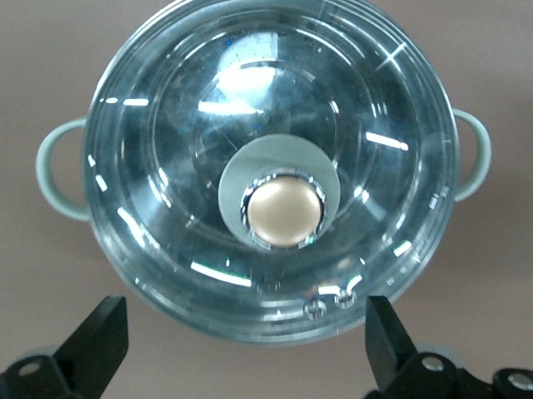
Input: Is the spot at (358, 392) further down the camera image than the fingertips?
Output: Yes.
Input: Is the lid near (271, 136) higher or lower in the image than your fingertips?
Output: In the image, the lid near (271, 136) appears higher than the fingertips.
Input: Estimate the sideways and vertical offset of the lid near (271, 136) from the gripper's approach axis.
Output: To center the lid near (271, 136) on the tool axis, the gripper moves 0.009 m to the right and 0.064 m up.
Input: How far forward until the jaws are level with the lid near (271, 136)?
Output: Along the gripper's pointing direction, the lid near (271, 136) lies ahead of the fingertips by 0.072 m.
